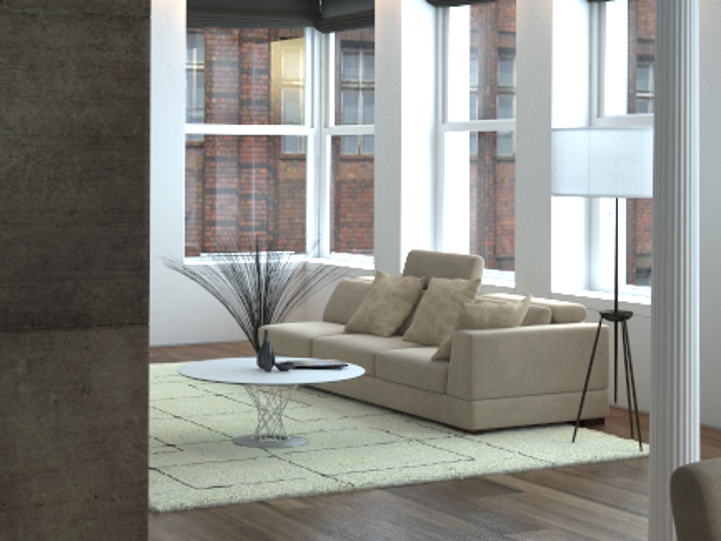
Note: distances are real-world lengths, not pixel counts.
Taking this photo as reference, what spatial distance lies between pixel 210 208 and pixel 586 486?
6.25 m

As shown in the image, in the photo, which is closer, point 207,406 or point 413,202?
point 207,406

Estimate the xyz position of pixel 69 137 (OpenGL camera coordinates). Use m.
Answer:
(-0.93, 0.42, -4.64)

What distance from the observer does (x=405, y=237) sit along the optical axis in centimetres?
1161

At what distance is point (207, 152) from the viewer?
1270cm

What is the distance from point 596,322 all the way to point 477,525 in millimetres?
3496

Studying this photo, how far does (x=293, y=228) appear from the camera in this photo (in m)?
13.2

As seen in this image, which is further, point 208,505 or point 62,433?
point 208,505

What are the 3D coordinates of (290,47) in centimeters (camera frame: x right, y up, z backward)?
(-63, 200, -1310)

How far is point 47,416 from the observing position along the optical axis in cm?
467

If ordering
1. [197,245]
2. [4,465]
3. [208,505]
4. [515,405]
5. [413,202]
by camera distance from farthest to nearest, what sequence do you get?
[197,245], [413,202], [515,405], [208,505], [4,465]

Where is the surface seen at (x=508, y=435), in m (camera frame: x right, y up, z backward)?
(0.82, -0.91, -8.39)

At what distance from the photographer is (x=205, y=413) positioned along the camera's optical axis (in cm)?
892

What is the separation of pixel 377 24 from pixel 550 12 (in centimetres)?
219

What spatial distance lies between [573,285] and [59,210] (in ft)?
19.7

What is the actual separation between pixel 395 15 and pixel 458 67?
646mm

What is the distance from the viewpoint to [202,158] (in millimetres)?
12687

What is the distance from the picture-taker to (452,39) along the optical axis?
1154cm

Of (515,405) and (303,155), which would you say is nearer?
(515,405)

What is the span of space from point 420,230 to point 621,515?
17.3 feet

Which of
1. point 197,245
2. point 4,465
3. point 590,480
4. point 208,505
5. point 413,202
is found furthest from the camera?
point 197,245

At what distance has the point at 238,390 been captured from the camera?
9.85m

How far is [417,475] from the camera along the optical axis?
7.26 m
